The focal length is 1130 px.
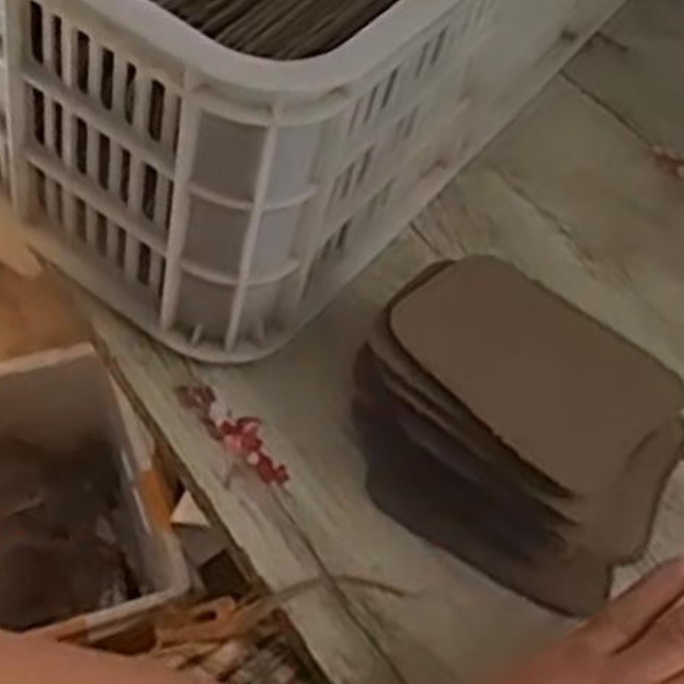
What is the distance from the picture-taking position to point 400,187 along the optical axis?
25.43 inches

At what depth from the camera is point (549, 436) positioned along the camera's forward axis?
496mm

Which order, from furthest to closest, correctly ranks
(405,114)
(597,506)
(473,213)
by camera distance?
1. (473,213)
2. (405,114)
3. (597,506)

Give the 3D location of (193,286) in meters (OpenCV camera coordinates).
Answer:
(-0.072, -0.027, 0.542)

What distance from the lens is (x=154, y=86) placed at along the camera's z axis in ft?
1.471

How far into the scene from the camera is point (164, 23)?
1.349 feet

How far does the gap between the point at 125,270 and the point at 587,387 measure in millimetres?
230

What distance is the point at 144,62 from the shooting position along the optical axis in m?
0.440

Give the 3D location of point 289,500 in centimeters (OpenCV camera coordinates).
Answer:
(-2.5, 7.2, 53.5)

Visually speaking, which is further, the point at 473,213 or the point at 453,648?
the point at 473,213

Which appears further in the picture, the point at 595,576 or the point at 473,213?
the point at 473,213

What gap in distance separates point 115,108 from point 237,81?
3.43 inches

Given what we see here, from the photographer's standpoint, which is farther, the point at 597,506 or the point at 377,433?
the point at 377,433

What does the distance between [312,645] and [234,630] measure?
0.039 m

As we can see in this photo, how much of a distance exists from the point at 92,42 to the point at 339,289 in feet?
0.691

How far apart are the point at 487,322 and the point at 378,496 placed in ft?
0.315

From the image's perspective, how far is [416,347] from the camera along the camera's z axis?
1.677 feet

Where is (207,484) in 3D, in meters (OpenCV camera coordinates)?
(-0.064, 0.066, 0.533)

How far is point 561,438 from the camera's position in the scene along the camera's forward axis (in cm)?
49.6

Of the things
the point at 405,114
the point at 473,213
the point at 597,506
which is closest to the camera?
the point at 597,506

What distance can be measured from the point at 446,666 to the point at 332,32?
0.269 m

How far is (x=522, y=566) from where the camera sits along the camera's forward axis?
528mm

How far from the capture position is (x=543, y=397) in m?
0.507
